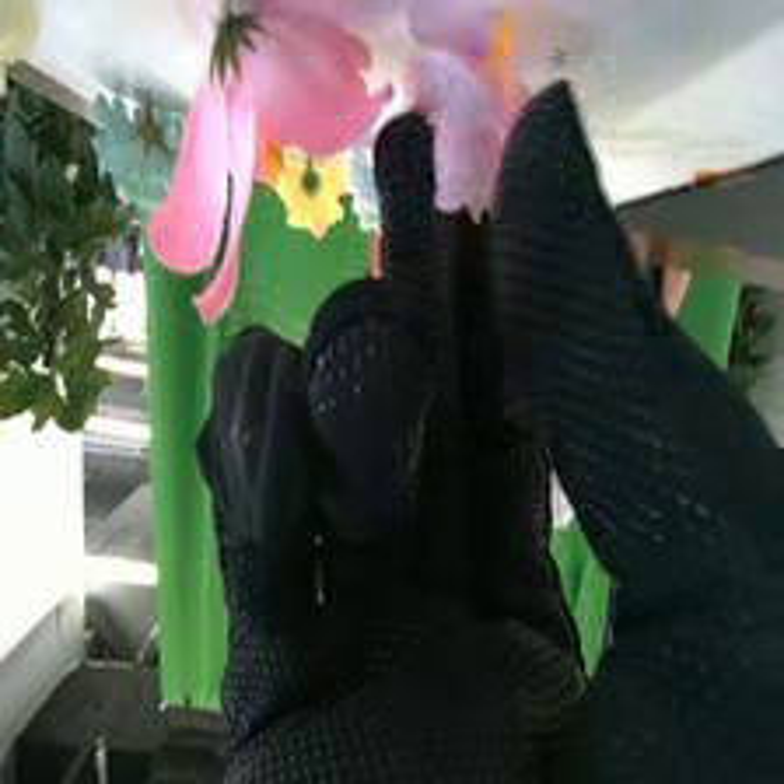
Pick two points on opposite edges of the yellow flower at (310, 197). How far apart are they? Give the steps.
Real size ≈ 3.3 cm
Opposite edges: (281, 197), (337, 197)
Apparent size = 337 − 281 = 56 px
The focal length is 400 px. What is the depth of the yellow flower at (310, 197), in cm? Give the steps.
Depth = focal length × real size ÷ apparent size = 400 × 3.3 ÷ 56 = 23.6 cm
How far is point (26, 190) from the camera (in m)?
1.988
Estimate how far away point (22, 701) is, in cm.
249.5
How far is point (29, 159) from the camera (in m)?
1.962
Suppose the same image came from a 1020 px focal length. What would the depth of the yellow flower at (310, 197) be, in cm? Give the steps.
Depth = focal length × real size ÷ apparent size = 1020 × 3.3 ÷ 56 = 60.1 cm
